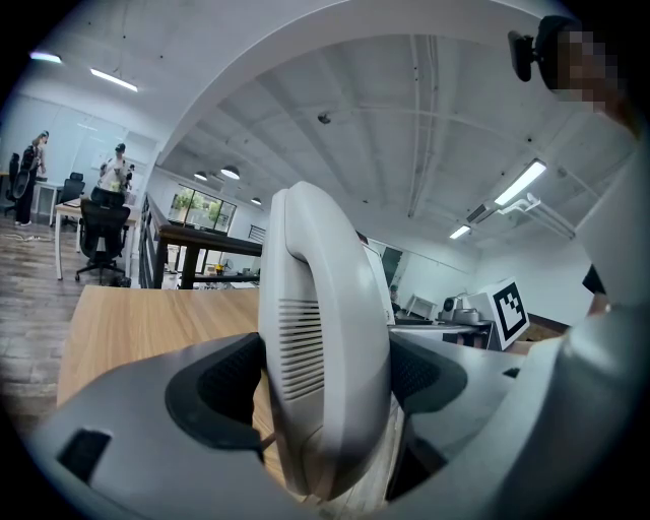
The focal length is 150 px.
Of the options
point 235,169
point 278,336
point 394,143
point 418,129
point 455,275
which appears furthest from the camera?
point 455,275

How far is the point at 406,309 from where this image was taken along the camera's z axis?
190.08 inches

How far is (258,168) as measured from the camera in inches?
195.12

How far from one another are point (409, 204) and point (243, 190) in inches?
262.80

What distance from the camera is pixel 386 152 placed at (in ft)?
9.195

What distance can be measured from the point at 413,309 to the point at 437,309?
80.0 centimetres

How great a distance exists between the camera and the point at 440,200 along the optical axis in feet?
11.013

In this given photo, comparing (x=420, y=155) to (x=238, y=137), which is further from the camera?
(x=238, y=137)

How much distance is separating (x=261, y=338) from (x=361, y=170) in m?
4.672

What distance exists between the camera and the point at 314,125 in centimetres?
273.0

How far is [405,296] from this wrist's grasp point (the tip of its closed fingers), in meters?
5.749

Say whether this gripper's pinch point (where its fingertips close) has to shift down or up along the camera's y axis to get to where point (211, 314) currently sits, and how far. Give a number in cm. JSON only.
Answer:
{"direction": "down", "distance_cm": 15.3}

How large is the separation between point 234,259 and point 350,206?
579.3 centimetres

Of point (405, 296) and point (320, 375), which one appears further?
point (405, 296)

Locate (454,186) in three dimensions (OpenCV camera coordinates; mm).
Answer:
(2887, -1648, 2585)

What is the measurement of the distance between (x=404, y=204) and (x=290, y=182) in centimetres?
445.4

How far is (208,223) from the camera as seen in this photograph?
225.35 inches

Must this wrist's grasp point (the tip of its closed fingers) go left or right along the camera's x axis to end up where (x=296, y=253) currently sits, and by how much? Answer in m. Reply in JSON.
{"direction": "left", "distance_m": 0.023}

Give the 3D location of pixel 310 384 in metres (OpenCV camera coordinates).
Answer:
(-0.007, 0.064, 0.067)

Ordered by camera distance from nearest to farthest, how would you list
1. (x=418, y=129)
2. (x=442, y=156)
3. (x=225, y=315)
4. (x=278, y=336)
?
1. (x=278, y=336)
2. (x=225, y=315)
3. (x=418, y=129)
4. (x=442, y=156)

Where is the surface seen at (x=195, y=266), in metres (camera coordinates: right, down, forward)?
(-0.627, 0.028, 0.625)

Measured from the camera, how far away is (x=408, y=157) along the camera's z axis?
2.636m

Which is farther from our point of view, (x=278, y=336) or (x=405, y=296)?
(x=405, y=296)

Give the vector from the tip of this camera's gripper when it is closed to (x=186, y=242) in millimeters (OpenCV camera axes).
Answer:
(-614, -136, 434)

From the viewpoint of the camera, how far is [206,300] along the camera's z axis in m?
0.565

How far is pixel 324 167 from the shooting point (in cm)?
427.8
